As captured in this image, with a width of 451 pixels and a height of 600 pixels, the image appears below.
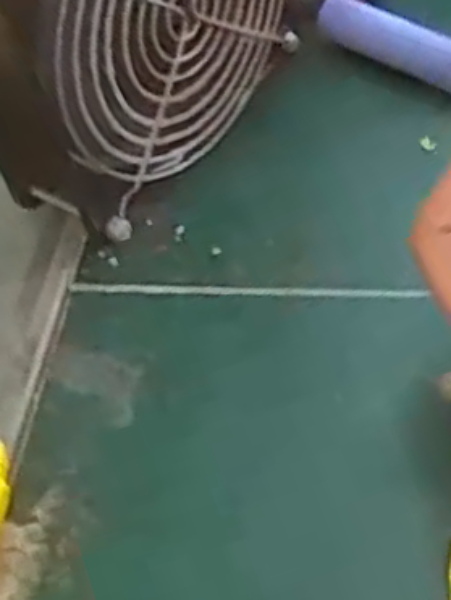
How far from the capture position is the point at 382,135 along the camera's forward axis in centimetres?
36.4

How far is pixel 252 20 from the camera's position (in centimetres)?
35.8

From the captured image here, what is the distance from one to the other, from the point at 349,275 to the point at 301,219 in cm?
2.9

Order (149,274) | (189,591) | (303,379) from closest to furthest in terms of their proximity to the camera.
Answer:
(189,591) → (303,379) → (149,274)

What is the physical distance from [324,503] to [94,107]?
133 mm

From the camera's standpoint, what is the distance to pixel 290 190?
35.6 centimetres

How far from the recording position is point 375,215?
1.132ft

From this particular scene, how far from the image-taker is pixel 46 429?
1.030 feet

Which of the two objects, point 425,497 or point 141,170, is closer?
point 425,497

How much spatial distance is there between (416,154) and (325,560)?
146mm

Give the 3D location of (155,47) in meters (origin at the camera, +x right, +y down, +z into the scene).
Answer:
(-0.021, -0.078, 0.319)

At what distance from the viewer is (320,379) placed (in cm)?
30.9

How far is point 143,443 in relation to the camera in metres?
0.30

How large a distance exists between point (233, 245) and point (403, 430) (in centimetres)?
8.7

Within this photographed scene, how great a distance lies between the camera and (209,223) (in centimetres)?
34.8

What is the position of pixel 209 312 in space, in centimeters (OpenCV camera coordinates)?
(-0.5, 0.4, 32.8)

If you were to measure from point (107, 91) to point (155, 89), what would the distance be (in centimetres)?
2.2

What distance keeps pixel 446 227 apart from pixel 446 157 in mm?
107

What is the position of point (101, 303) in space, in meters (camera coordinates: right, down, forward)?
(-0.039, 0.001, 0.338)

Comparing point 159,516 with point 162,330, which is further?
point 162,330

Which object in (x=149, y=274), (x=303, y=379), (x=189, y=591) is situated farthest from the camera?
(x=149, y=274)

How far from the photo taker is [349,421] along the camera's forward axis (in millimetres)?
300
